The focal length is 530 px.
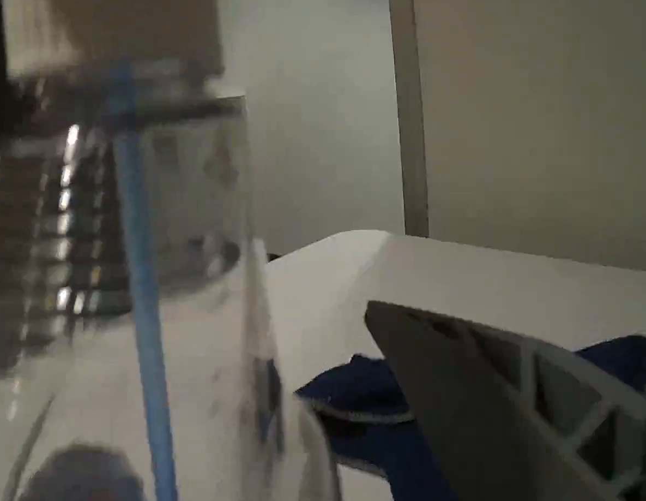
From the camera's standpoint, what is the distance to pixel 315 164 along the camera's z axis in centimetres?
297.2

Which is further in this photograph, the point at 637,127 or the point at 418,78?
the point at 418,78

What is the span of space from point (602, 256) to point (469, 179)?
0.18m

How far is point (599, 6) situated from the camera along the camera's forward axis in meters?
0.56

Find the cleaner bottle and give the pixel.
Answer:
(94, 305)

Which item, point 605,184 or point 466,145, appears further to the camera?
point 466,145

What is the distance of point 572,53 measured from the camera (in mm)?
594

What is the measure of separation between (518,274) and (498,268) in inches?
1.07

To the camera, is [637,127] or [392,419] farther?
[637,127]

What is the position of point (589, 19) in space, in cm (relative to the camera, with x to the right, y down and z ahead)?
(29.3, -23.8, 57.0)

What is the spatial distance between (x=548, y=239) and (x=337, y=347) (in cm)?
36.2

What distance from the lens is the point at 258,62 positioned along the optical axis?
3.02m

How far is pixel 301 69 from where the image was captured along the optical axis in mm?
2821

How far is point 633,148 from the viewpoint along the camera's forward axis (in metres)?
0.58

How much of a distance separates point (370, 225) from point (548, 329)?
7.815 ft

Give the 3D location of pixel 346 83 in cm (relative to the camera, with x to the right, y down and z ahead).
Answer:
(15.1, -81.4, 264.5)

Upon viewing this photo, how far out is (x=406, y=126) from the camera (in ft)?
2.53

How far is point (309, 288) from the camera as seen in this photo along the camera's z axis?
55.9 cm
